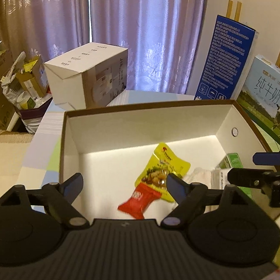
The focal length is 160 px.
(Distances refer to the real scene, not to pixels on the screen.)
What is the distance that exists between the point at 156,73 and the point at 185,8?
622 mm

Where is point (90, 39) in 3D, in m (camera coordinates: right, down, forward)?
(-0.359, -0.764, 1.001)

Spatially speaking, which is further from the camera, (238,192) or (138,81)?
(138,81)

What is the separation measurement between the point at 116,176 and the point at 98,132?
0.09 meters

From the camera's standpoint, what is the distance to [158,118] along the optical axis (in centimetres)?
28.4

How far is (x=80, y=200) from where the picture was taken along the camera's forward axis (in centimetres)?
24.7

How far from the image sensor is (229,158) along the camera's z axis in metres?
0.28

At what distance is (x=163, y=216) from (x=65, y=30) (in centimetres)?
135.1

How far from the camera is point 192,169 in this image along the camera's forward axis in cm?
32.1

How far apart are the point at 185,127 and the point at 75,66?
260 millimetres

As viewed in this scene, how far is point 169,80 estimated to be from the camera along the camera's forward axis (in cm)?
134.0

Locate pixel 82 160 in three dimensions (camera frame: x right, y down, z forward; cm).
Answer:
(-11.4, 4.1, 30.4)

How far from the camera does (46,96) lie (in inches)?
30.19

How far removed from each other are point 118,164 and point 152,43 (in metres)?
1.13

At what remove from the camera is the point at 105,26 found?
979mm

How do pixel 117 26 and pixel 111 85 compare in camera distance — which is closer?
pixel 111 85

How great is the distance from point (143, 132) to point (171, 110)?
6.9cm

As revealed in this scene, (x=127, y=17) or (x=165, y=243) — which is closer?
(x=165, y=243)

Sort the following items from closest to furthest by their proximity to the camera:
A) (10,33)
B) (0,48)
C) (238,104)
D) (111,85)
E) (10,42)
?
(238,104), (111,85), (0,48), (10,33), (10,42)

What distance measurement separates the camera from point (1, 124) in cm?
67.0

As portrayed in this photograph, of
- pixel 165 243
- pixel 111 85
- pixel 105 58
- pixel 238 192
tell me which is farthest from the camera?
pixel 111 85

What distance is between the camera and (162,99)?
461mm

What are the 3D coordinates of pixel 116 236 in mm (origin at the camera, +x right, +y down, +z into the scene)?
(-8, 36, 52)
